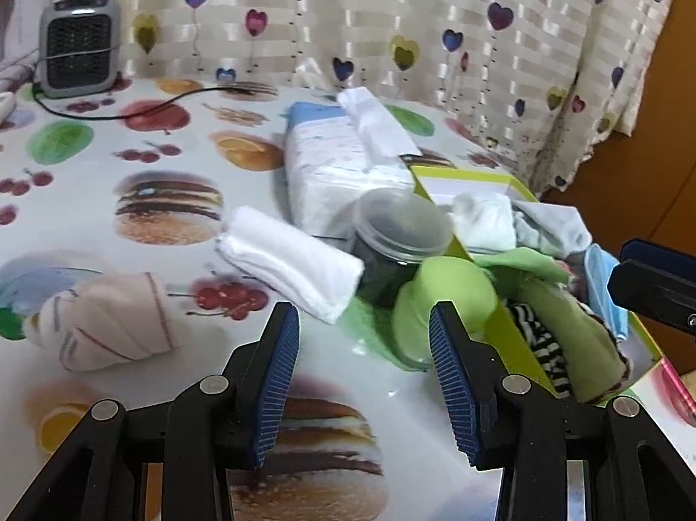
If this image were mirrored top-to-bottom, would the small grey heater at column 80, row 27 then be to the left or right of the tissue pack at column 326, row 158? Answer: left
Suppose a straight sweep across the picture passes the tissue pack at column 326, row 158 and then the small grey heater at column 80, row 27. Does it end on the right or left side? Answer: left
